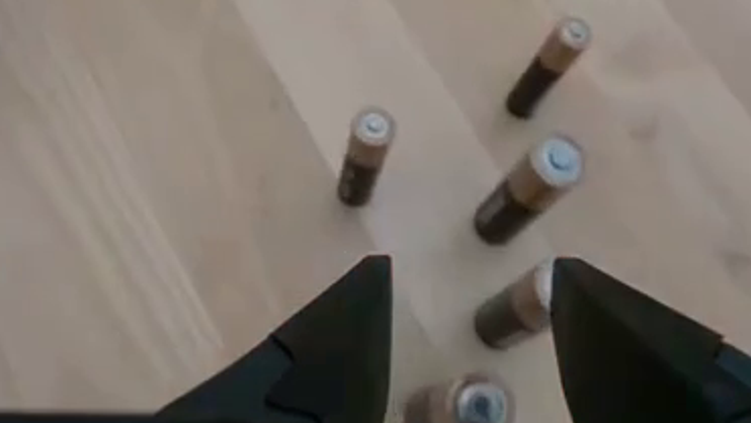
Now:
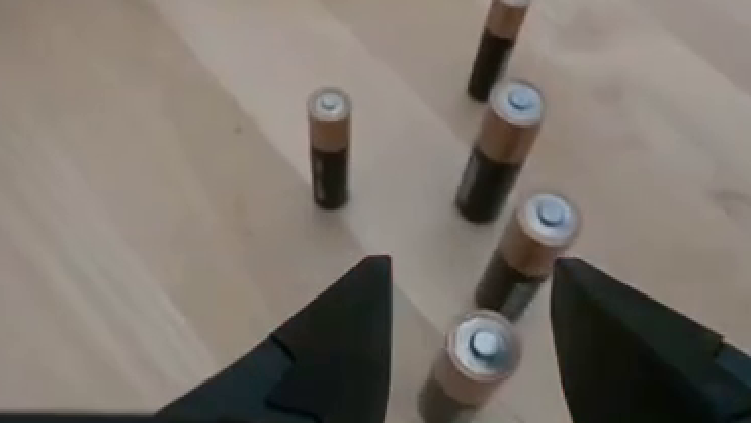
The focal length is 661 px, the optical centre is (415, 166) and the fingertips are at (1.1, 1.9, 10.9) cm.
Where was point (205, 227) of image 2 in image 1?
[228, 202]
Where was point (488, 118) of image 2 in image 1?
[525, 164]
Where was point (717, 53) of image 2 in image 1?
out of view
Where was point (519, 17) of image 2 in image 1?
[573, 56]
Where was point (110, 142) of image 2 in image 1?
[146, 96]
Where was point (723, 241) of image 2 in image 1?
[721, 301]
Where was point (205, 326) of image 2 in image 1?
[217, 307]
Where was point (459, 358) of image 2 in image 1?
[457, 414]
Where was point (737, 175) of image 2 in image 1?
out of view
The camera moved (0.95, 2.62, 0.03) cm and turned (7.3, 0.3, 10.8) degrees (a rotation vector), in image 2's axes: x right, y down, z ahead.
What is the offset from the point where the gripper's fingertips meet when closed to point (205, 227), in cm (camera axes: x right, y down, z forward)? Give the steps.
Same point in image 1: (228, 202)
Lens distortion: small
Corrected for the turn = (228, 202) rotated by (-7.3, -0.3, -10.8) degrees = (239, 323)
Disparity in y = 323 - 227 = 96 px
Pixels from centre = 323 - 166 = 157 px
Depth = (focal length * move down - pixels from centre * move ahead) / disparity = (661 * 2.62 - 157 * 0.03) / 96 = (1731.82 - 4.71) / 96 = 1727.11 / 96 = 18.0 cm
Right of the camera = (x - centre x) * depth / focal length = (205 - 415) * 18.0 / 661 = -5.7 cm
Down from the camera = (y - centre y) * depth / focal length = (227 - 166) * 18.0 / 661 = 1.7 cm
From the fingertips = (right, down, depth) - fingertips = (-5.7, 1.7, 18.0) - (1.1, 1.9, 10.9) = (-6.8, -0.2, 7.1) cm
Between the fingers? no
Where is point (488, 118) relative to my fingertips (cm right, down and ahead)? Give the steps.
Same point in image 1: (525, 164)
Lens distortion: small
Corrected for the turn = (525, 164) rotated by (-7.3, -0.3, -10.8) degrees = (528, 228)
Disparity in y = 228 - 118 = 110 px
Pixels from centre = 228 - 166 = 62 px
Depth = (focal length * move down - pixels from centre * move ahead) / disparity = (661 * 2.62 - 62 * 0.03) / 110 = (1731.82 - 1.86) / 110 = 1729.96 / 110 = 15.7 cm
Right of the camera = (x - centre x) * depth / focal length = (488 - 415) * 15.7 / 661 = 1.7 cm
Down from the camera = (y - centre y) * depth / focal length = (118 - 166) * 15.7 / 661 = -1.1 cm
From the fingertips = (right, down, depth) - fingertips = (1.7, -1.1, 15.7) - (1.1, 1.9, 10.9) = (0.6, -3.0, 4.8) cm
Between the fingers? no
